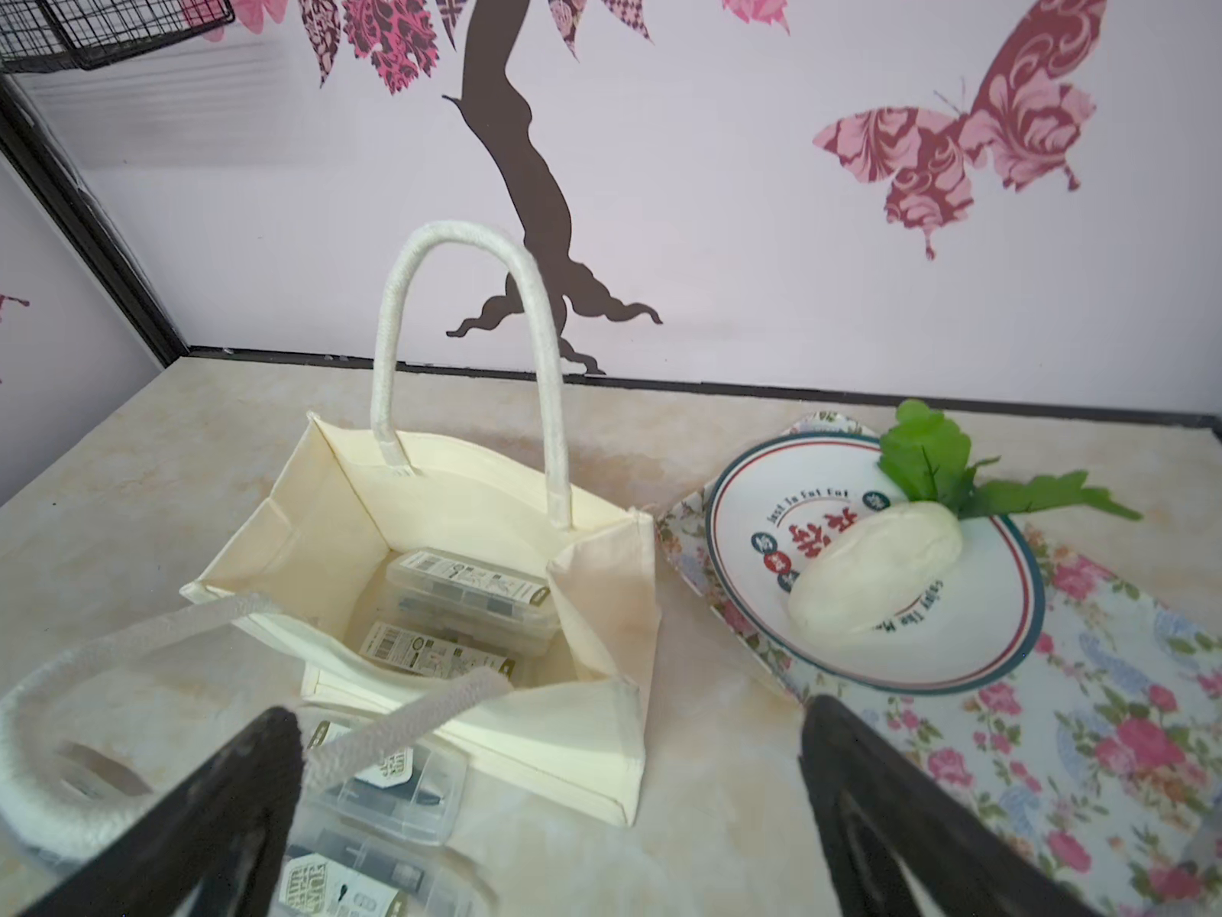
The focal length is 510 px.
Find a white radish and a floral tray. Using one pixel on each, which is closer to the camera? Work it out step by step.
White radish: pixel (898, 549), depth ≈ 31.6 cm
Floral tray: pixel (1122, 756), depth ≈ 27.4 cm
Depths: 27.4 < 31.6
Closer: floral tray
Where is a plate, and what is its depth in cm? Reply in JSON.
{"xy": [806, 482], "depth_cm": 41.1}
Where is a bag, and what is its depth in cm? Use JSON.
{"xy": [373, 491], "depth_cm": 35.3}
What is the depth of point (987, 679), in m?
0.284
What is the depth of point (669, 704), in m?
0.325
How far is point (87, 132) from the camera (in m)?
0.576
